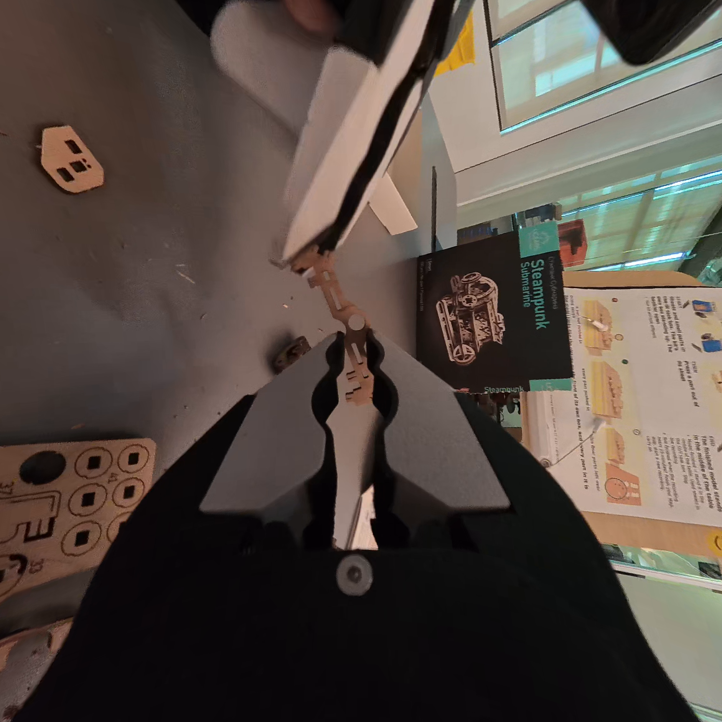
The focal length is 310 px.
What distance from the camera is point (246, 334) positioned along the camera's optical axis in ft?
0.57

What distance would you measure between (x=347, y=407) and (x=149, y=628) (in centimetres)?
21.8

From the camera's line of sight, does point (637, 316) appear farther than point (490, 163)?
No

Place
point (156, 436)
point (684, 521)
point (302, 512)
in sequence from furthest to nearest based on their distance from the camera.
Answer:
point (684, 521)
point (156, 436)
point (302, 512)

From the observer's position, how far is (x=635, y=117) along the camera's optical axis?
2.55 metres

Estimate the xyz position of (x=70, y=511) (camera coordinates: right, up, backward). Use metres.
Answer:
(-0.096, -0.049, -0.101)

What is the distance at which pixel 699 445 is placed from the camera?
0.35 m

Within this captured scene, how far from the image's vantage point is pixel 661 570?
2856mm

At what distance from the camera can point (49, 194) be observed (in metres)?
0.11

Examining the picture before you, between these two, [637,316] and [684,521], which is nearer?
[684,521]

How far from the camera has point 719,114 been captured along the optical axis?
7.473ft

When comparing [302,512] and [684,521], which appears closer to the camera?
[302,512]

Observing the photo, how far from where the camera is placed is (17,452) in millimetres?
92

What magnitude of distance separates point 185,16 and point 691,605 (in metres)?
4.75

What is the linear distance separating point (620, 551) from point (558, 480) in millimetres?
4805

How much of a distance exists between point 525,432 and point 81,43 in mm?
457

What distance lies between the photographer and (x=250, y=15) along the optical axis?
0.10m

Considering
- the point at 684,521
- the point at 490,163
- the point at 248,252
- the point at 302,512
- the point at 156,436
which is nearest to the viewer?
the point at 302,512

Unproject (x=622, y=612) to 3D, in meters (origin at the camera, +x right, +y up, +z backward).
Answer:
(0.041, -0.040, -0.050)

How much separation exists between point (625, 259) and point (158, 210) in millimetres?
5815

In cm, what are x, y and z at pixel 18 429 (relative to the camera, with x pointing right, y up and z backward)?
(-10.7, -2.1, -9.5)

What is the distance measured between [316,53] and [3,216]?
0.11 m

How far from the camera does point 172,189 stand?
0.470ft
